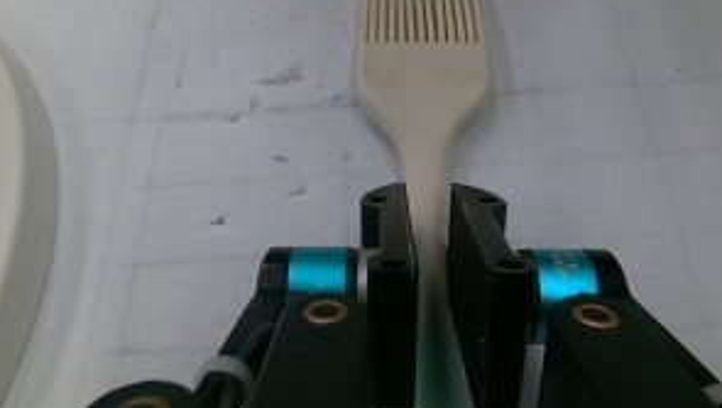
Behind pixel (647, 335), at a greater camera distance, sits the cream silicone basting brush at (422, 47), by 0.064 m.
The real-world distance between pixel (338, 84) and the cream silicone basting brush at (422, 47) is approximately 0.024 m.
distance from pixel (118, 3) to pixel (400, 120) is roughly 0.102 m
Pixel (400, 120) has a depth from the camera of 0.113 m.
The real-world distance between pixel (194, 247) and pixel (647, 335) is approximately 0.093 m.
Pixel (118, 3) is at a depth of 0.160 m.
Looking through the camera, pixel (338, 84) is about 0.137 m away.
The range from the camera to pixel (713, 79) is 0.128 m.
